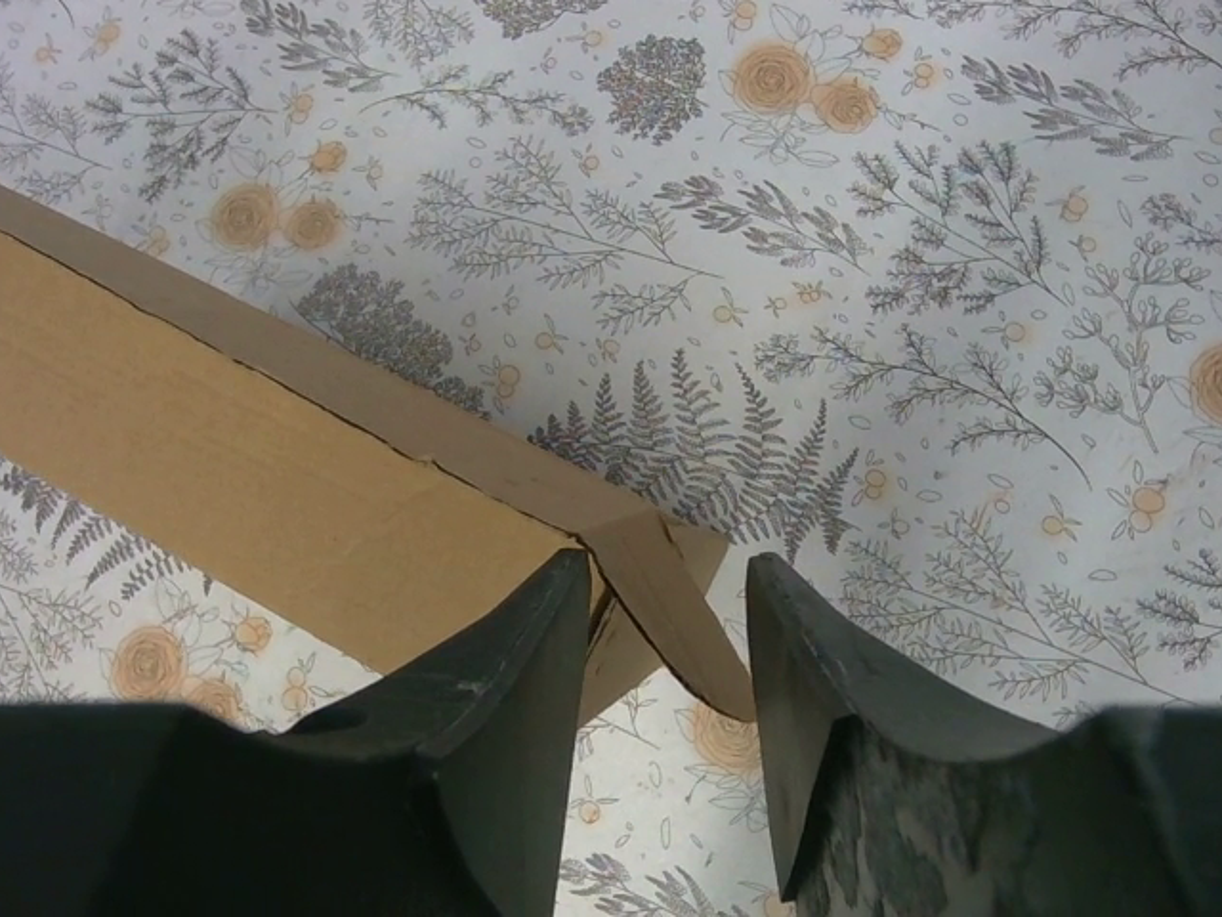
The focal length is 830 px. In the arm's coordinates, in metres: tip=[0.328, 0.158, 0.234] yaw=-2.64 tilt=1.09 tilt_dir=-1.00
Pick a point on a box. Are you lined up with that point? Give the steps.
Box: at (350, 501)
Going straight down, the gripper lands at: (739, 612)
Error right in the picture ≈ -0.086 m
Error up in the picture ≈ 0.021 m
Picture right, in the arm's axes = (cos(yaw), sin(yaw)) = (cos(-2.64), sin(-2.64)) = (-0.877, -0.481)
Picture up, in the arm's axes = (-sin(yaw), cos(yaw)) = (0.481, -0.877)
Move = error right × picture right + error up × picture up = -0.086 × (-0.877, -0.481) + 0.021 × (0.481, -0.877) = (0.086, 0.023) m
New position = tip + move = (0.328, 0.158) + (0.086, 0.023) = (0.414, 0.181) m
Length of the move = √(0.086² + 0.023²) = 0.089 m
Lined up (within 0.02 m)? 0.089 ≥ 0.02, so no
